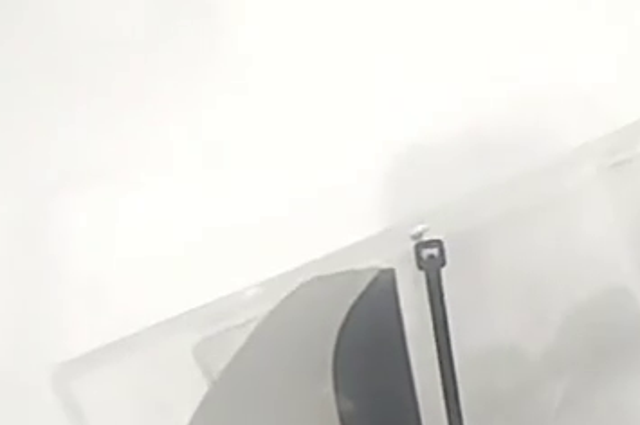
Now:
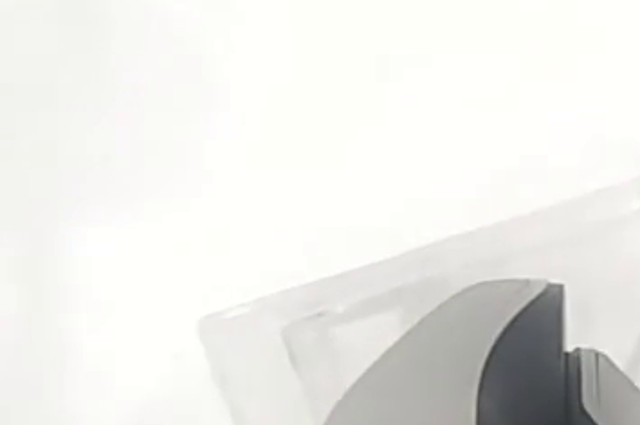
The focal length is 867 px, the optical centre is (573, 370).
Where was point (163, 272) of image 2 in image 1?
[61, 289]
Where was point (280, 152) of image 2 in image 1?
[178, 142]
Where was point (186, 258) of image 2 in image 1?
[85, 271]
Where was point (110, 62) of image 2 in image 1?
out of view
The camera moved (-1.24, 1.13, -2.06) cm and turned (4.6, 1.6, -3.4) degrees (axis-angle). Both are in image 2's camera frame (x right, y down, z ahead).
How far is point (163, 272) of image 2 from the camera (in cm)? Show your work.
Match in image 1: (61, 289)
Lens distortion: too large to triangulate
Depth: about 16.5 cm
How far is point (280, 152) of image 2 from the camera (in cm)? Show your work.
Match in image 1: (178, 142)
Lens distortion: too large to triangulate
Depth: about 16.7 cm
